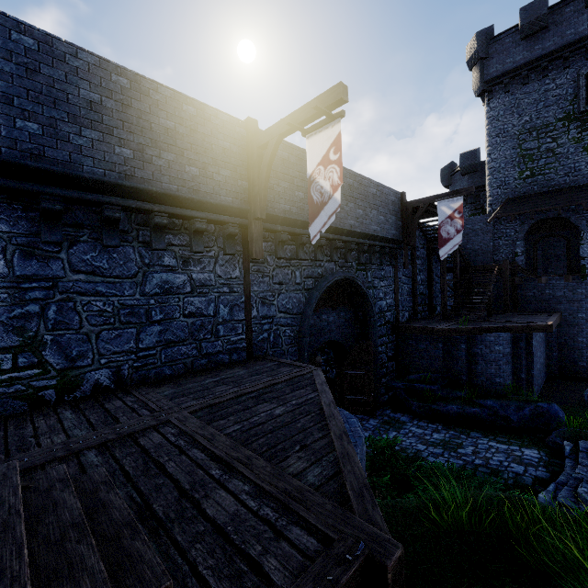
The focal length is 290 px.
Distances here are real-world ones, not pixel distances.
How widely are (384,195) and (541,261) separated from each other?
722 inches

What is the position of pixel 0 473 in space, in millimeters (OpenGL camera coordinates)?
(-2484, -1520, -2488)

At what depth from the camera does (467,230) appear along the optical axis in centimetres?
2234

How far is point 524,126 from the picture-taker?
65.0 ft

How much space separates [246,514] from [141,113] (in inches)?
303

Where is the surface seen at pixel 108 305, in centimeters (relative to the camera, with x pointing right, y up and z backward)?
(-406, -25, -645)

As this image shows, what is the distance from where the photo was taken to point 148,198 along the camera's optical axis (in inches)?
263

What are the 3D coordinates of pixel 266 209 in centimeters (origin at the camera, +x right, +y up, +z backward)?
(-83, 262, -905)

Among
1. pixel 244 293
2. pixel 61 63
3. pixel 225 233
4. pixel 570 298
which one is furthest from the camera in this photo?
pixel 570 298

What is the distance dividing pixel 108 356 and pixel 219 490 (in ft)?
15.5

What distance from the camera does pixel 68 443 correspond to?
4.16 m

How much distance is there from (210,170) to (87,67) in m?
2.95

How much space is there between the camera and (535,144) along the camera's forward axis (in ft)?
63.7

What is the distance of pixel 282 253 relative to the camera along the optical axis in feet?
32.6

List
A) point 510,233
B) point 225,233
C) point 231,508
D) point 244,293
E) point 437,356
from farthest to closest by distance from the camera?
point 510,233 → point 437,356 → point 244,293 → point 225,233 → point 231,508

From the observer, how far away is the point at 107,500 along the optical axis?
265cm

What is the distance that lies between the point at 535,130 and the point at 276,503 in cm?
2642

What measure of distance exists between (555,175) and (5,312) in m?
26.9

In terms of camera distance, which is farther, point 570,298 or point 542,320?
point 570,298

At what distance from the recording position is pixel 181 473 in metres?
3.42

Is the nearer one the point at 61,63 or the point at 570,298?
the point at 61,63

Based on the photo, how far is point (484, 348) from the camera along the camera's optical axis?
13766 millimetres
